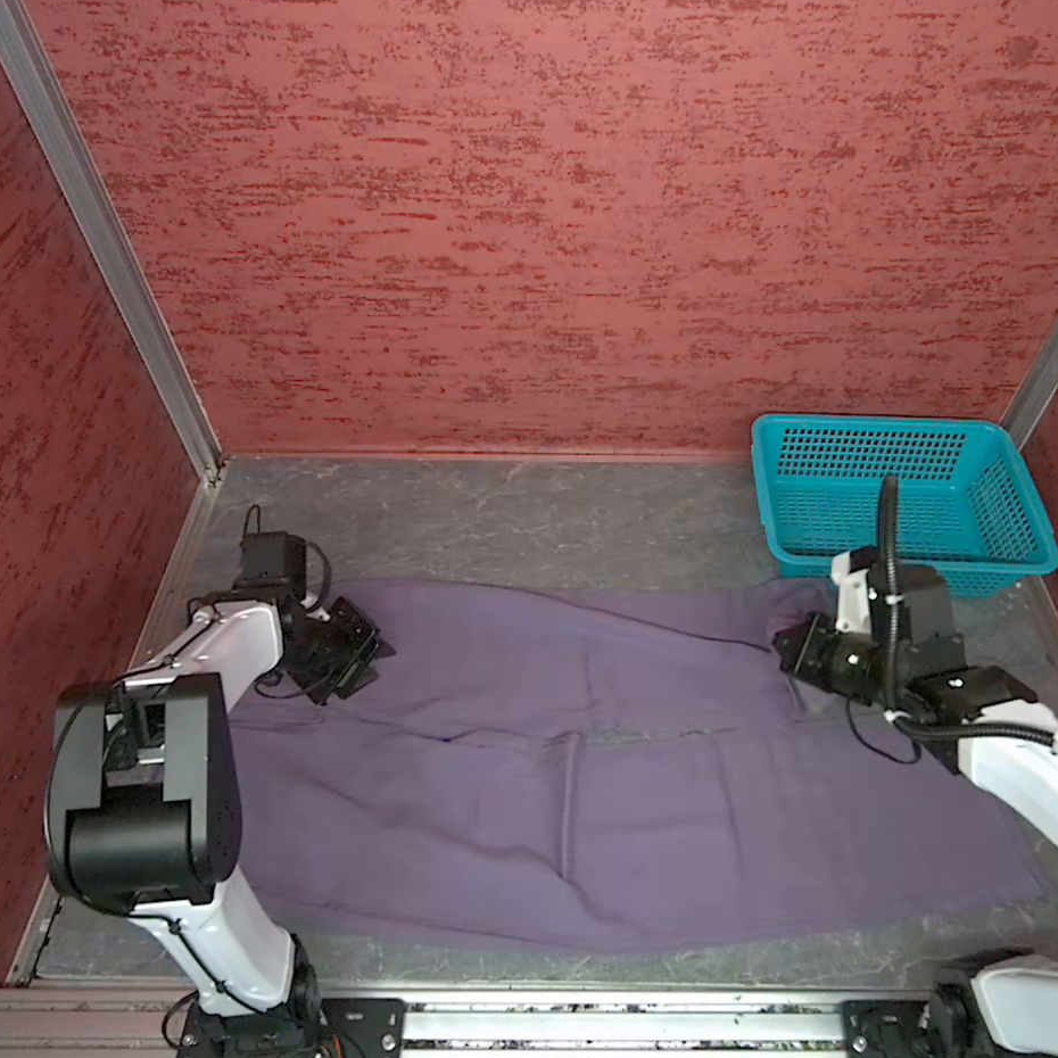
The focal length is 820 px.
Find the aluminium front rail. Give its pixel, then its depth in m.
(5, 1043), 0.764 m
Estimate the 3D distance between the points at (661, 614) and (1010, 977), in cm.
54.6
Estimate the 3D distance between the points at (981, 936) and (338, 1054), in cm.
62.9
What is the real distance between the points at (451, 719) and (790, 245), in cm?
69.4
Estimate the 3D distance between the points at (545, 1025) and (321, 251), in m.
0.88
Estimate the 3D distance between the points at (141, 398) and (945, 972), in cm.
111.7
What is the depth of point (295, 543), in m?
0.82
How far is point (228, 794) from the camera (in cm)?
51.7
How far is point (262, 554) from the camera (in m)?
0.79
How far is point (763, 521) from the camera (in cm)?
103.4
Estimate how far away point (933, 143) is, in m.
0.90
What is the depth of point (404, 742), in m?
0.93
